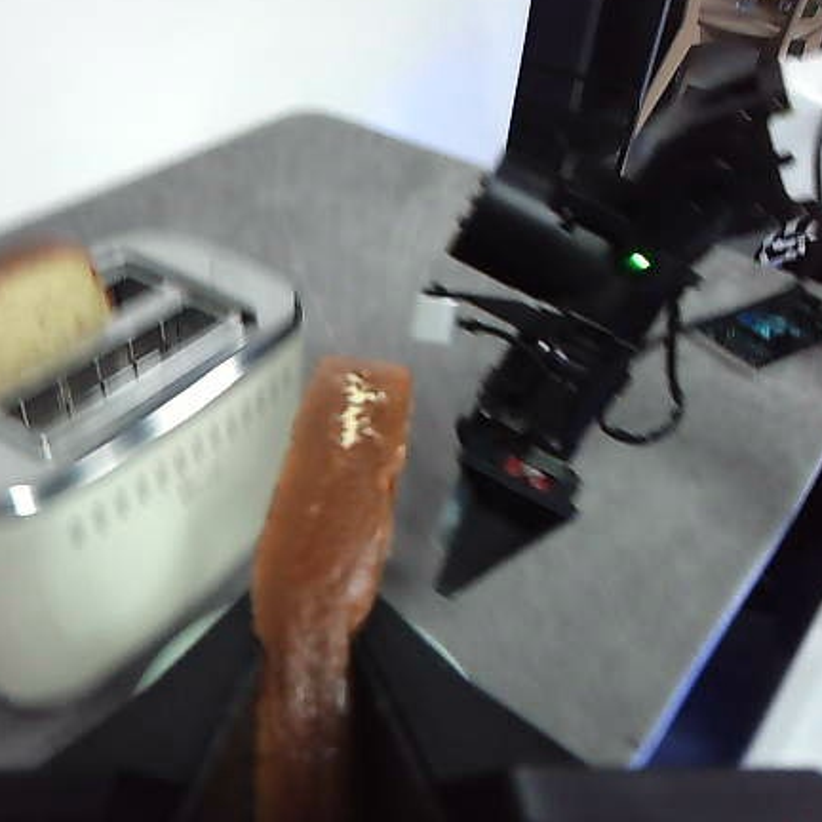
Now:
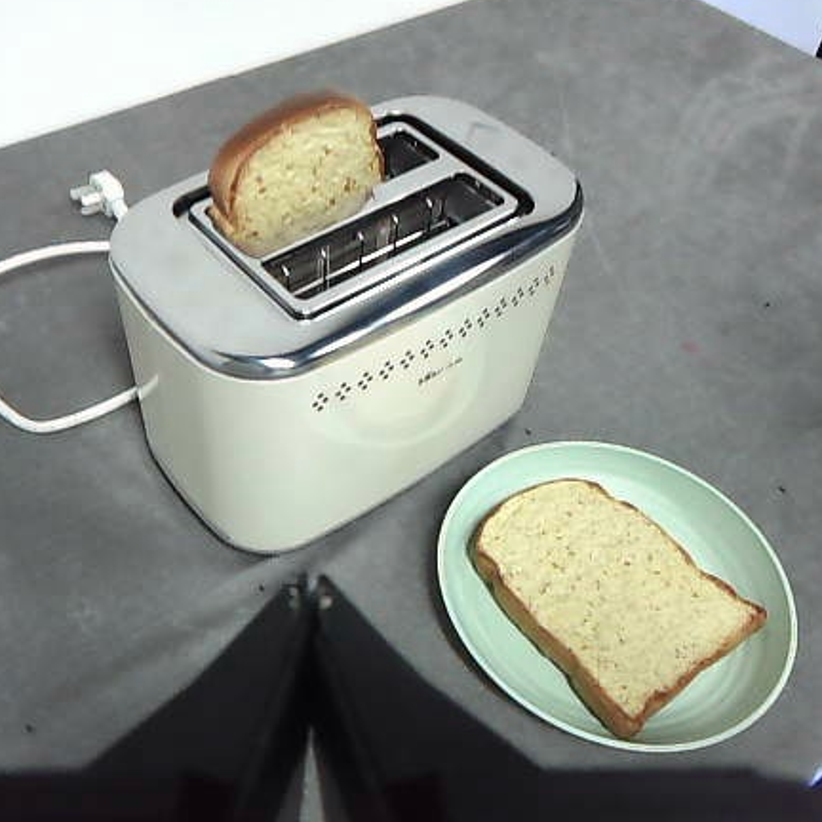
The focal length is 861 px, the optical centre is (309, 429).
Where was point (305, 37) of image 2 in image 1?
[36, 198]
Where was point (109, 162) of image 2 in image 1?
out of view
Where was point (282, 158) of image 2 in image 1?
[2, 304]
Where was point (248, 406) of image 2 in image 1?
[2, 551]
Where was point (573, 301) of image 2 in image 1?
hidden
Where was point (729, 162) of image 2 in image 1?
[439, 264]
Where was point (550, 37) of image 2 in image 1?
[268, 177]
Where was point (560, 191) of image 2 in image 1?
[279, 301]
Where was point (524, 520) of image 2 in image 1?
hidden
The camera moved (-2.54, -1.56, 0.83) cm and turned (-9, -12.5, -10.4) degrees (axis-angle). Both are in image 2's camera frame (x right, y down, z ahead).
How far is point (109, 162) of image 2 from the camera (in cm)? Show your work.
In image 1: out of view, so can't triangulate
Depth ≈ 79.9 cm
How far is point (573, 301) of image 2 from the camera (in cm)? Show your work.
In image 1: hidden, so can't triangulate
Depth ≈ 68.4 cm
